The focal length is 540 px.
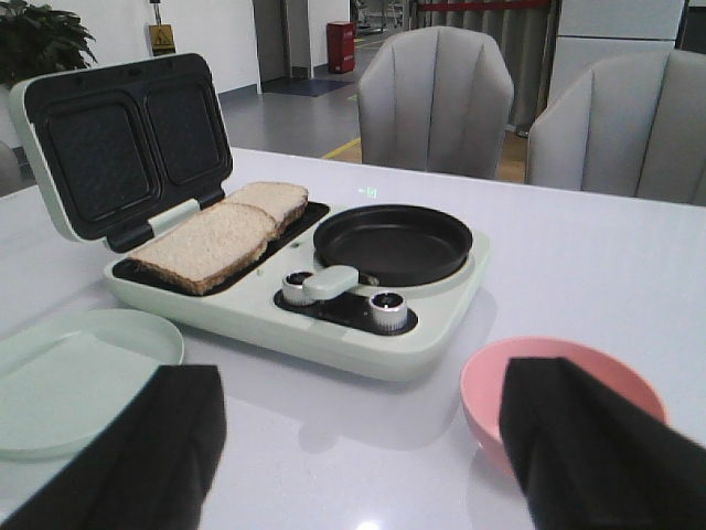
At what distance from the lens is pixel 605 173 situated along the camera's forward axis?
124.5 cm

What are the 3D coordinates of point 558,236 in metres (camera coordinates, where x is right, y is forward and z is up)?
(0.278, 0.726, 0.020)

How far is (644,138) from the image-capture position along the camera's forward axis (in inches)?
47.53

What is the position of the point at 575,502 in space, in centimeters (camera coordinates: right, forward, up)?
(2.8, 6.9, -3.2)

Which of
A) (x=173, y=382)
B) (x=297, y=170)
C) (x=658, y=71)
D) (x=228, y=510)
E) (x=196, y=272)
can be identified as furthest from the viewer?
(x=658, y=71)

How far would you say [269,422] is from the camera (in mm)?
434

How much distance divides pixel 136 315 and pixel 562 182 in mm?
1019

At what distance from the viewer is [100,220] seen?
1.834 feet

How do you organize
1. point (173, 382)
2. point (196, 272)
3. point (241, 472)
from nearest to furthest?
point (173, 382) → point (241, 472) → point (196, 272)

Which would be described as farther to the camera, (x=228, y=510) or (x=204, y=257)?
(x=204, y=257)

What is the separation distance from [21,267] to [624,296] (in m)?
0.711

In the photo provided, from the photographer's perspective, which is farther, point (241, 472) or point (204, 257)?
point (204, 257)

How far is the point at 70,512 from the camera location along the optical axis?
6.5 cm

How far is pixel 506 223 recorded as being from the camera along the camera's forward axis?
765mm

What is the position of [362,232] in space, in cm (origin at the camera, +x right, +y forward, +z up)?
(1.4, 61.1, 2.2)

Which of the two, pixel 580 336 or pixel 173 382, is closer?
pixel 173 382

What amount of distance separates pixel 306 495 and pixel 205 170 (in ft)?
1.456

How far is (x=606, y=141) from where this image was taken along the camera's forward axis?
1227mm

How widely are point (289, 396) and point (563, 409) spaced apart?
1.298 ft

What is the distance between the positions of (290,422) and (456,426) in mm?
130

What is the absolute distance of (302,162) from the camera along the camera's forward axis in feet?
3.390

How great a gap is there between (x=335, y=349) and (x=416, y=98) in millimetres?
1477

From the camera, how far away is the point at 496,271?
645 mm
